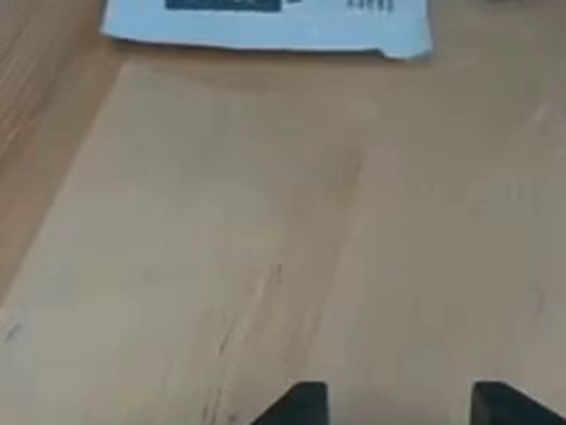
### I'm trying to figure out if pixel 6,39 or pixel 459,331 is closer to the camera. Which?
pixel 459,331

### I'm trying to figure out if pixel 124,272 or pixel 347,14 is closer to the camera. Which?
pixel 124,272

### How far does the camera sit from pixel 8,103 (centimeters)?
14.0

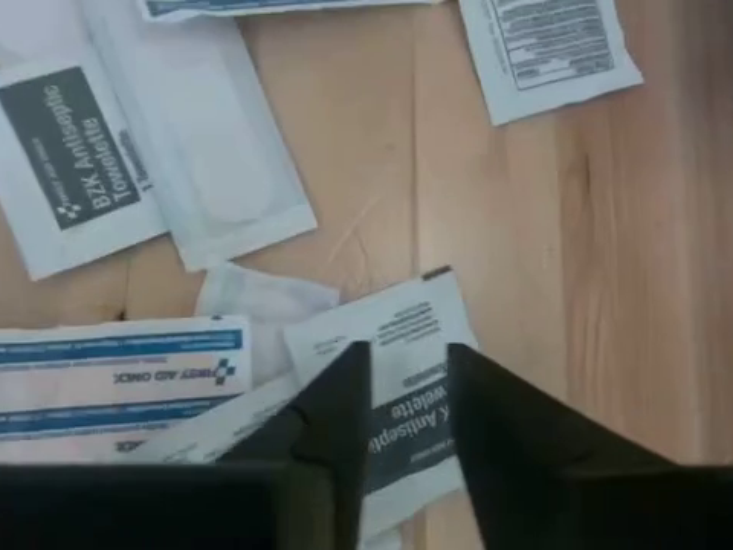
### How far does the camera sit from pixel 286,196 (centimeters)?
13.4

